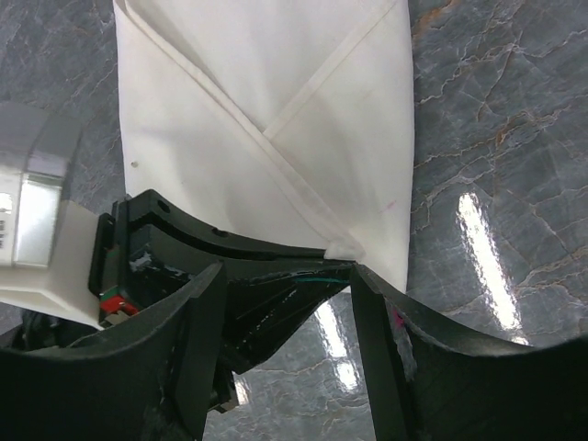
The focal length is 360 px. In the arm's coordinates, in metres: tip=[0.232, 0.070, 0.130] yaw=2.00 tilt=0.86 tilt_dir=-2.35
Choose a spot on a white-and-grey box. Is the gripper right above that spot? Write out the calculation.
White-and-grey box: at (37, 231)
Going straight down, the gripper lands at: (351, 237)
Gap right in the image ~ -0.058 m
Gap up in the image ~ 0.021 m
Image right, in the arm's axes = (cos(yaw), sin(yaw)) = (cos(2.00), sin(2.00)) = (-0.416, 0.909)
Image up, in the arm's axes = (-sin(yaw), cos(yaw)) = (-0.909, -0.416)
Move = gap right * image right + gap up * image up = -0.058 * (-0.416, 0.909) + 0.021 * (-0.909, -0.416) = (0.005, -0.061) m
New position = tip + move = (0.232, 0.070) + (0.005, -0.061) = (0.237, 0.009) m
Distance to move = sqrt(0.005**2 + (-0.061)**2) = 0.061 m
Lined up (within 0.02 m)? 0.061 >= 0.02, so no
